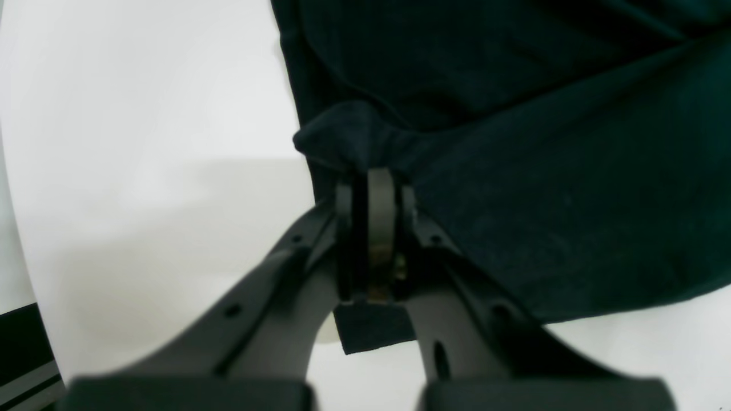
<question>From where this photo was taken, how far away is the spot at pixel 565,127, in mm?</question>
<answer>About 155 mm.</answer>
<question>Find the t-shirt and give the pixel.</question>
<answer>542,172</answer>
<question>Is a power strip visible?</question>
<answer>No.</answer>
